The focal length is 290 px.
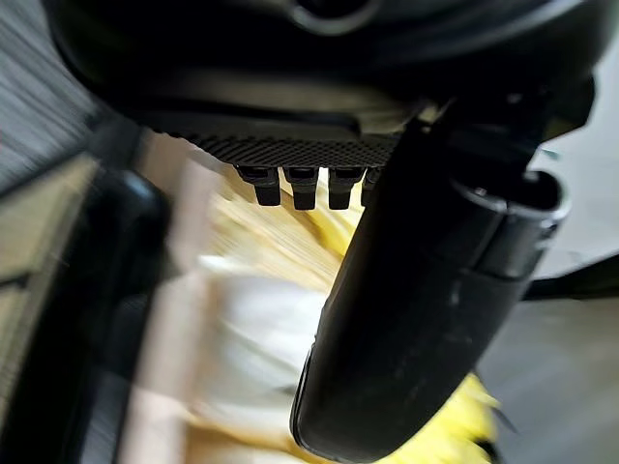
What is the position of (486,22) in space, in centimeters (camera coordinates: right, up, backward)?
(2.0, 2.8, -3.7)

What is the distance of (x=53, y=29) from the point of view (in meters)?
0.041

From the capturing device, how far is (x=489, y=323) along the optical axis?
0.051 m

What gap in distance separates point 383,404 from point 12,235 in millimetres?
186

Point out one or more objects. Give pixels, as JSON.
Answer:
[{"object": "cabbage", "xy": [254, 359]}]

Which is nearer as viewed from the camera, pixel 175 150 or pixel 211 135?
pixel 211 135

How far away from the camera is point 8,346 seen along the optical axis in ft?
0.359

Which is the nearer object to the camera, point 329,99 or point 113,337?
point 329,99

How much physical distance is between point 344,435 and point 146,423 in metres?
0.089

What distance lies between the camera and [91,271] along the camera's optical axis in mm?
113

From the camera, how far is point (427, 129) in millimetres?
47

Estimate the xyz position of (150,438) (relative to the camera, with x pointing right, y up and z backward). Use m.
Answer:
(-0.068, -0.074, -0.114)

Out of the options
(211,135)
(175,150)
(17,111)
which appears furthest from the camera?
(17,111)

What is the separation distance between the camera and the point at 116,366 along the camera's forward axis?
107mm

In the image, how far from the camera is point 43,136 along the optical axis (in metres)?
0.636

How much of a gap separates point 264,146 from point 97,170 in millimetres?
116

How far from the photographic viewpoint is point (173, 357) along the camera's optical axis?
0.404 ft

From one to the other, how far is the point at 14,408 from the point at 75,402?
21mm
